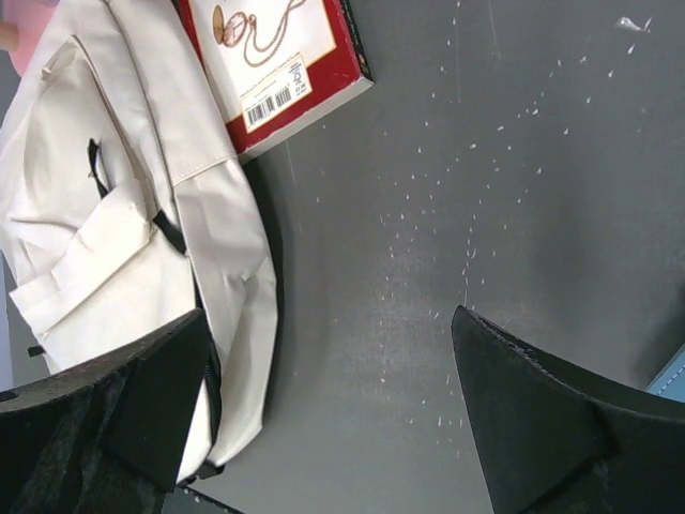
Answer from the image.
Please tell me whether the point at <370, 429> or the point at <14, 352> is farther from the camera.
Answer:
The point at <14, 352>, I'd say.
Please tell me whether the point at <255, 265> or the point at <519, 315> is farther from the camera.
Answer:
The point at <255, 265>, I'd say.
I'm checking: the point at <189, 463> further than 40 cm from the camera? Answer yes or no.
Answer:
no
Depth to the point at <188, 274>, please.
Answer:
The depth is 28.9 cm.
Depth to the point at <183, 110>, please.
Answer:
Maybe 29.7 cm.
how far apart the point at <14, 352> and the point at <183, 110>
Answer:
They're about 55.4 cm apart.
